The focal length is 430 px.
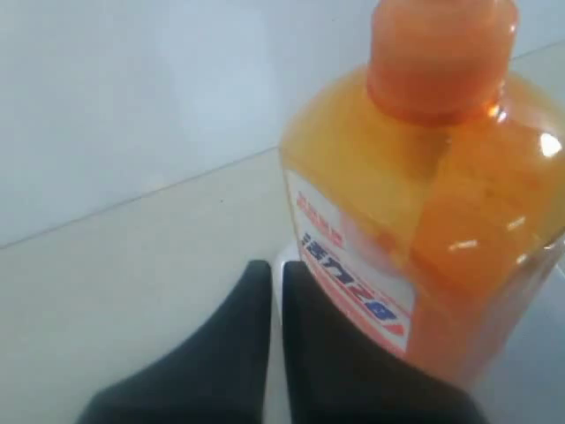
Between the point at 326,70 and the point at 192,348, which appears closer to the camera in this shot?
the point at 192,348

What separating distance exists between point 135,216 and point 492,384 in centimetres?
31.2

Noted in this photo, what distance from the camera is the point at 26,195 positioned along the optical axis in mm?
350

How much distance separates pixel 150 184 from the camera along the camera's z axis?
394 millimetres

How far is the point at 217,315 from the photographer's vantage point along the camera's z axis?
0.277 ft

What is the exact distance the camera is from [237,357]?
2.67 inches

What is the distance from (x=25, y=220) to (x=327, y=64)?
0.287m

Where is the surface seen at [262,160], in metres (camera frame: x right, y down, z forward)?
(-0.018, -0.032, 0.429)

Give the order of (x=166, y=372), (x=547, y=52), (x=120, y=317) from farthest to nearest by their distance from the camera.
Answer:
(x=547, y=52), (x=120, y=317), (x=166, y=372)

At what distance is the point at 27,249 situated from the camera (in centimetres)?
39.3

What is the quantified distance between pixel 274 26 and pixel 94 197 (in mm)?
209

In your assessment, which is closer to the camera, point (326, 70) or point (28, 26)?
point (28, 26)

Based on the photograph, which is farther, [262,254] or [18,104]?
[262,254]

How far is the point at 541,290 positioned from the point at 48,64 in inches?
14.44

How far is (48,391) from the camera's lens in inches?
12.19

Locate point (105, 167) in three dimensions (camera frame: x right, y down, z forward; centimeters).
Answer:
(-14.4, -2.1, 35.9)

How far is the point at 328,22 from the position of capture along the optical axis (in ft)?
1.113

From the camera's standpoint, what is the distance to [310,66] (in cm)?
36.3

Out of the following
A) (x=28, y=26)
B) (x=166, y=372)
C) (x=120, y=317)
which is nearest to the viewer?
(x=166, y=372)

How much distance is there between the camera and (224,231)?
0.381m

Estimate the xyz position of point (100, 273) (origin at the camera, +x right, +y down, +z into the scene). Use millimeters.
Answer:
(-152, 68, 369)

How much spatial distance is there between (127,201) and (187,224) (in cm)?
6.2

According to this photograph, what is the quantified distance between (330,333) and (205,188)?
35.0 cm
